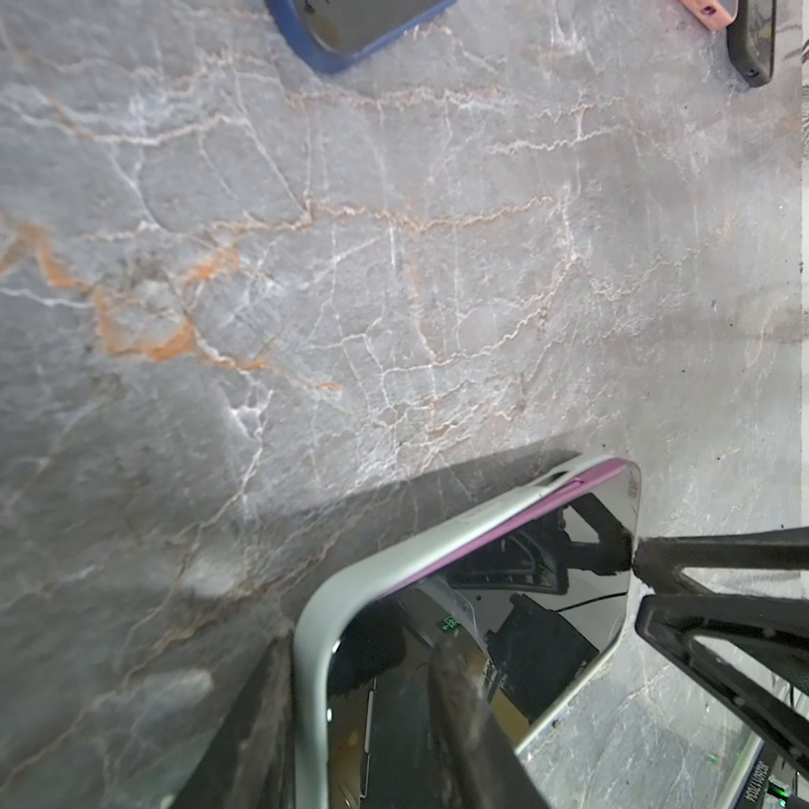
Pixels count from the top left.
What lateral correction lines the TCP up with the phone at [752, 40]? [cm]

26.0 cm right.

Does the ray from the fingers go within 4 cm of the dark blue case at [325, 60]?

No.

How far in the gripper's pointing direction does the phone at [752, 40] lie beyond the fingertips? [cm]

29.3 cm.

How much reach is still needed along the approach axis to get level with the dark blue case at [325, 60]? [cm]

5.9 cm.

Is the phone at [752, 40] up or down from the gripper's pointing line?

Up.

